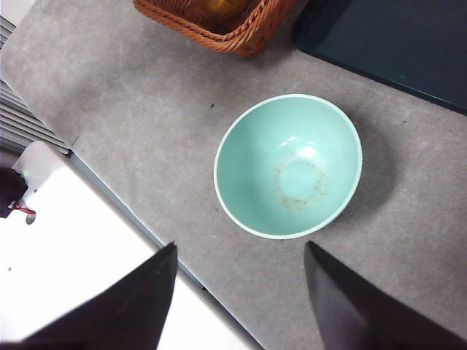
- Do you know how wide the bowl at x=287, y=163 is? Round it.
- Somewhere near 12 cm.
